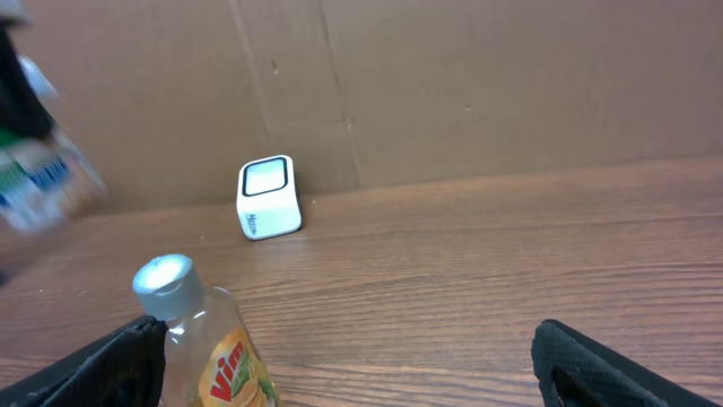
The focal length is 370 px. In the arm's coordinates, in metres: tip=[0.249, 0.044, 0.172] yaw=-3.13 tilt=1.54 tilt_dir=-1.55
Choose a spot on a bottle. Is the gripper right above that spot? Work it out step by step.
Bottle: at (217, 374)
Going straight down, the gripper lands: below the picture
Offset right in the picture ≈ -0.100 m
Offset up in the picture ≈ 0.072 m
Picture right, in the arm's axes = (cos(yaw), sin(yaw)) = (cos(-3.13), sin(-3.13)) = (-1.000, -0.012)
Picture up, in the arm's axes = (-sin(yaw), cos(yaw)) = (0.012, -1.000)
Move = offset right × picture right + offset up × picture up = -0.100 × (-1.000, -0.012) + 0.072 × (0.012, -1.000) = (0.101, -0.071) m
New position = tip + move = (0.249, 0.044) + (0.101, -0.071) = (0.350, -0.027) m
Length of the move = √(0.101² + (-0.071)²) = 0.123 m
Lined up (within 0.02 m)? 0.123 ≥ 0.02, so no
